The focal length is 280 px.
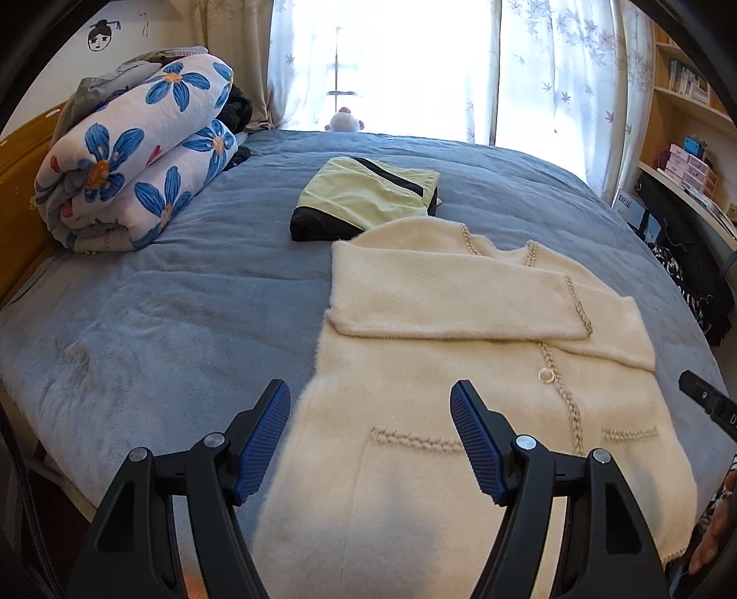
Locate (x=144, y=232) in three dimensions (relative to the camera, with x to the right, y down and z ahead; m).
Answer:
(-0.511, -0.185, 0.485)

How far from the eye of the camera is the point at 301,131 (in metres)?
1.140

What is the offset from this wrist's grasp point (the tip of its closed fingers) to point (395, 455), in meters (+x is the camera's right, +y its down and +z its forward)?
(0.025, 0.089, 0.095)

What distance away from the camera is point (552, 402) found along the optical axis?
0.811 feet

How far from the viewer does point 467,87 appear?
912 millimetres

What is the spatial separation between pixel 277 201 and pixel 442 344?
0.510 meters

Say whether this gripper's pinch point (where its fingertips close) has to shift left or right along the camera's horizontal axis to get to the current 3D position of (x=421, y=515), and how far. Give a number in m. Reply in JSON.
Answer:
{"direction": "right", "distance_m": 0.043}

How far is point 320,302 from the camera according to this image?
0.389 m

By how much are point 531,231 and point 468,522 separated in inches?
23.94

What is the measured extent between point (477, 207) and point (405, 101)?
0.870m

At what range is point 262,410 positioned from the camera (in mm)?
86

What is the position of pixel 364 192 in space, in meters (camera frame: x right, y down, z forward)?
(-0.006, -0.252, 0.560)

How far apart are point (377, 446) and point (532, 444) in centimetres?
18.7

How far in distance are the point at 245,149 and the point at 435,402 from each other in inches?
42.99

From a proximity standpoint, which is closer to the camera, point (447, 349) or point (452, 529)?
point (452, 529)

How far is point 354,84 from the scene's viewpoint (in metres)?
1.053

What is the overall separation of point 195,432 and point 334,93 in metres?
1.504

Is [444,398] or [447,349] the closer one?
[444,398]

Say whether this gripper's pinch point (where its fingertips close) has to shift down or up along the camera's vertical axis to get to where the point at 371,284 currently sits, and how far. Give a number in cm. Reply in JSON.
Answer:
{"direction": "up", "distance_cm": 7.4}

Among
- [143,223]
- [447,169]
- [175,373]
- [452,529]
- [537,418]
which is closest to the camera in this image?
[452,529]

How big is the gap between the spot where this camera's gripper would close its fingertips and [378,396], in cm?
14.9

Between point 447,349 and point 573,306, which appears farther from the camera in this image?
point 573,306

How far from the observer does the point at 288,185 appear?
664mm

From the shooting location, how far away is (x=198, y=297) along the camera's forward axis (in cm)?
38.4

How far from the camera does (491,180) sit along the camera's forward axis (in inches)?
28.55

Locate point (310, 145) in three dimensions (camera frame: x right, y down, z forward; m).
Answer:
(-0.216, -0.636, 0.933)

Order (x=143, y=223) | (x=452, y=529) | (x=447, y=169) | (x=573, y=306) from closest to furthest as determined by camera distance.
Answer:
(x=452, y=529) → (x=573, y=306) → (x=143, y=223) → (x=447, y=169)
